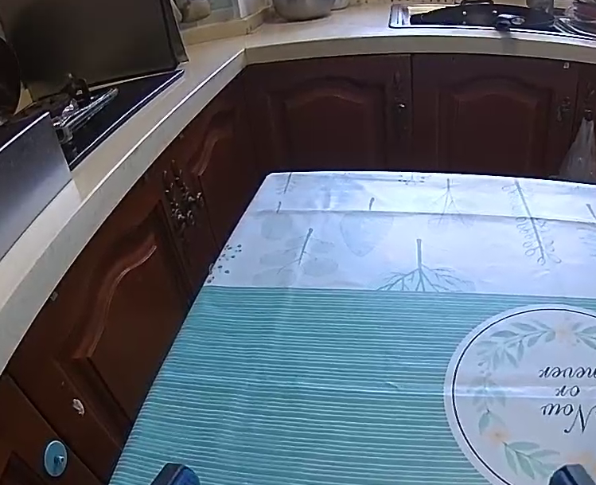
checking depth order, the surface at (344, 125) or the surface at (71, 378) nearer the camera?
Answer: The surface at (71, 378)
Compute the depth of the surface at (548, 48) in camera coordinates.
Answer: 85.9 cm
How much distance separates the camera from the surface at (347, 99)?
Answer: 101.1 cm
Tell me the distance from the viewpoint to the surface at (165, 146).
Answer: 66.1 cm
